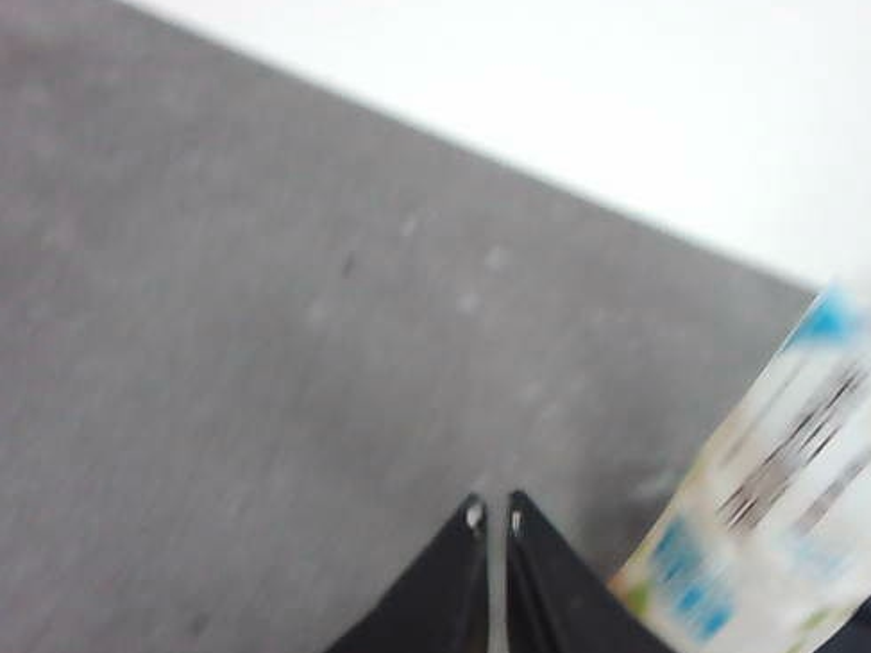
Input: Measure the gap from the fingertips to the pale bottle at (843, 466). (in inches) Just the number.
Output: 5.2
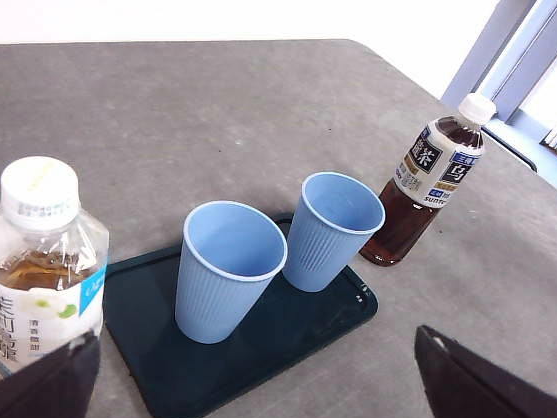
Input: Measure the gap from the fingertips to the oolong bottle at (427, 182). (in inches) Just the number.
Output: 15.5
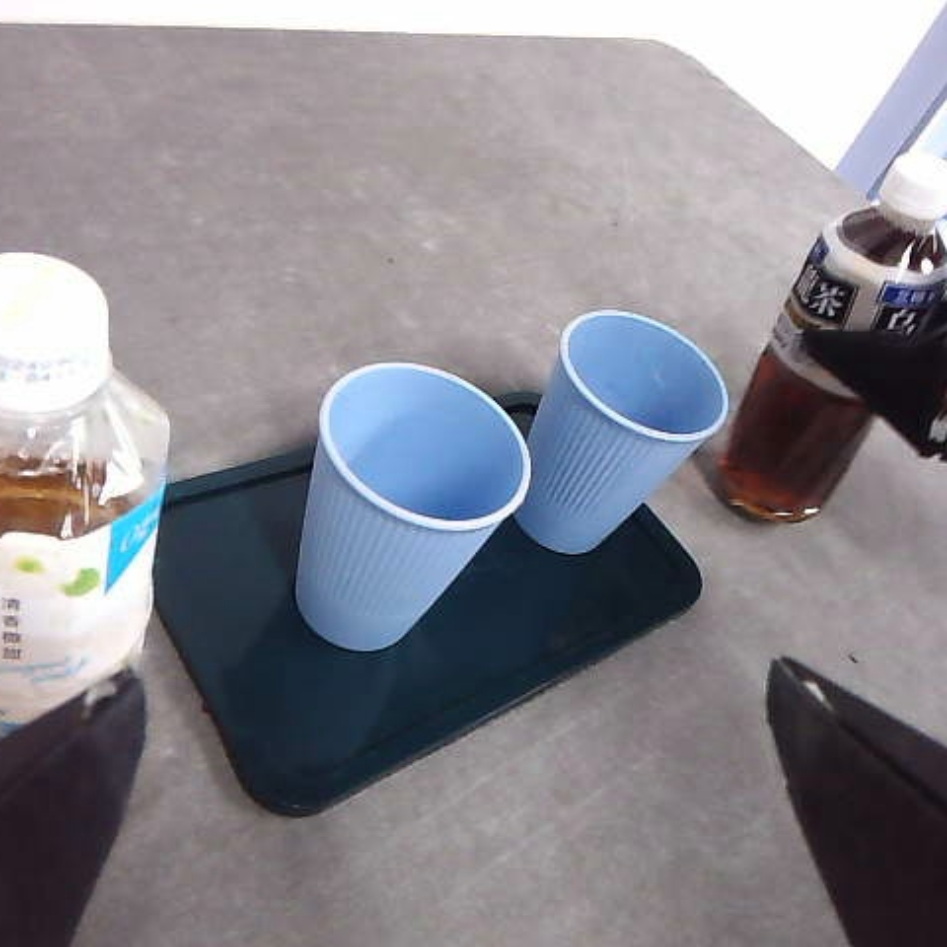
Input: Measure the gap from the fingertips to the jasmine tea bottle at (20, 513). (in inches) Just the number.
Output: 4.8
